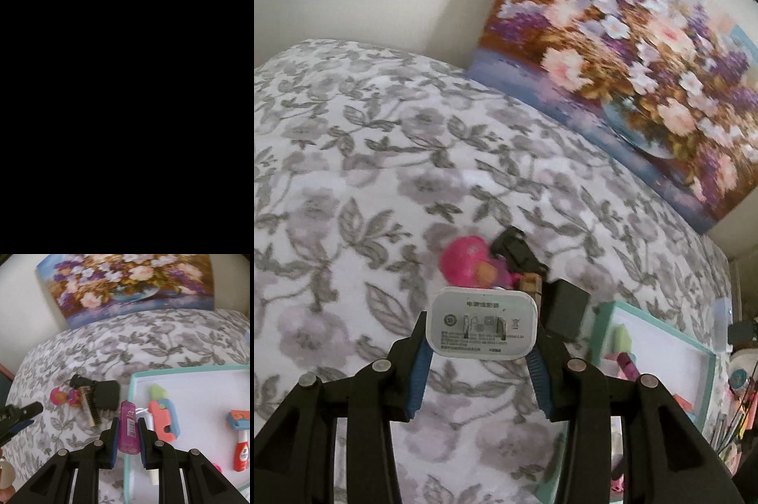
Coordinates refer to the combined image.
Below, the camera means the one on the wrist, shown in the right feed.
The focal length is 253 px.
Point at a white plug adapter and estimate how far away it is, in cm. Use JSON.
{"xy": [482, 326], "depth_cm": 8.4}
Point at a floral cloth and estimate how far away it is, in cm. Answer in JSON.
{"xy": [292, 177], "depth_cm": 22.2}
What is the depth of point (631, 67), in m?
0.248
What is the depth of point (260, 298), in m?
0.171
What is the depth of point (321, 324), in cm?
18.3
